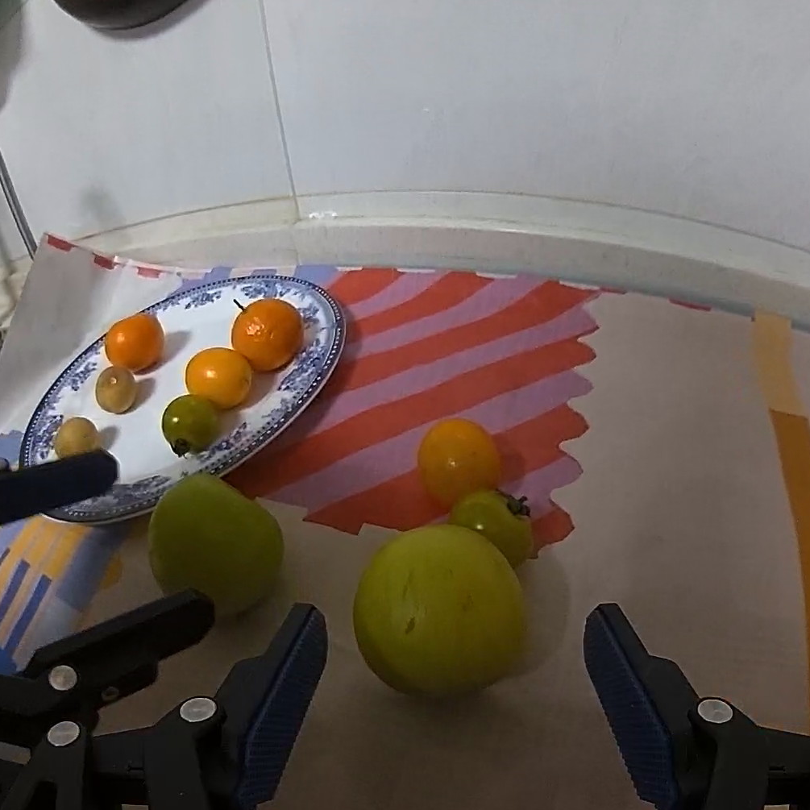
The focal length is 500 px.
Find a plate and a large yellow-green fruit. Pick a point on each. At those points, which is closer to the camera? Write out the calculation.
Plate: pixel (199, 313), depth ≈ 30.4 cm
Large yellow-green fruit: pixel (437, 600), depth ≈ 11.8 cm
Compare the depths: 11.8 < 30.4
Closer to the camera: large yellow-green fruit
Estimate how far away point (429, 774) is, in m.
0.128
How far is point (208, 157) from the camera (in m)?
0.283
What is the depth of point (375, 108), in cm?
23.9
